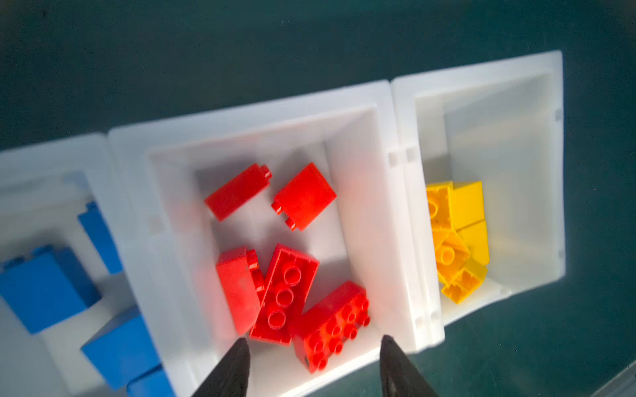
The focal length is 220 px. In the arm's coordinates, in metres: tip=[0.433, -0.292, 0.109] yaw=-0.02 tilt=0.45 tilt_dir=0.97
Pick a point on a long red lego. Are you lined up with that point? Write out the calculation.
Long red lego: at (292, 269)
Going straight down, the gripper lands at: (287, 277)
Offset right in the image ≈ 0.004 m
Offset up in the image ≈ 0.004 m
Image right, in the arm's axes = (cos(yaw), sin(yaw)) = (cos(-0.02), sin(-0.02)) = (1.000, -0.020)
Image up, in the arm's axes = (-sin(yaw), cos(yaw)) = (0.020, 1.000)
Move = offset right · image right + offset up · image up = 0.004 · (1.000, -0.020) + 0.004 · (0.020, 1.000) = (0.004, 0.004) m
Goal = tip + move = (0.433, -0.292) + (0.004, 0.004) = (0.437, -0.288) m
Length of the move = √(0.004² + 0.004²) = 0.006 m
Lined up (within 0.02 m)? 0.006 < 0.02, so yes
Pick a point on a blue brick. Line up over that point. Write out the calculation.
Blue brick: at (91, 219)
Going straight down, the gripper lands at: (287, 277)
Offset right in the image ≈ -0.117 m
Offset up in the image ≈ 0.043 m
Image right, in the arm's axes = (cos(yaw), sin(yaw)) = (cos(-0.02), sin(-0.02)) = (1.000, -0.020)
Image up, in the arm's axes = (-sin(yaw), cos(yaw)) = (0.020, 1.000)
Move = offset right · image right + offset up · image up = -0.117 · (1.000, -0.020) + 0.043 · (0.020, 1.000) = (-0.116, 0.045) m
Goal = tip + move = (0.433, -0.292) + (-0.116, 0.045) = (0.317, -0.247) m
Length of the move = √((-0.116)² + 0.045²) = 0.124 m
Lined up before the move (within 0.02 m)? 0.124 ≥ 0.02, so no
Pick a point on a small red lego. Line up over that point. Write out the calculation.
Small red lego: at (308, 193)
Going straight down, the gripper lands at: (287, 277)
Offset right in the image ≈ 0.017 m
Offset up in the image ≈ 0.056 m
Image right, in the arm's axes = (cos(yaw), sin(yaw)) = (cos(-0.02), sin(-0.02)) = (1.000, -0.020)
Image up, in the arm's axes = (-sin(yaw), cos(yaw)) = (0.020, 1.000)
Move = offset right · image right + offset up · image up = 0.017 · (1.000, -0.020) + 0.056 · (0.020, 1.000) = (0.018, 0.056) m
Goal = tip + move = (0.433, -0.292) + (0.018, 0.056) = (0.451, -0.236) m
Length of the move = √(0.018² + 0.056²) = 0.059 m
Lined up before the move (within 0.02 m)? 0.059 ≥ 0.02, so no
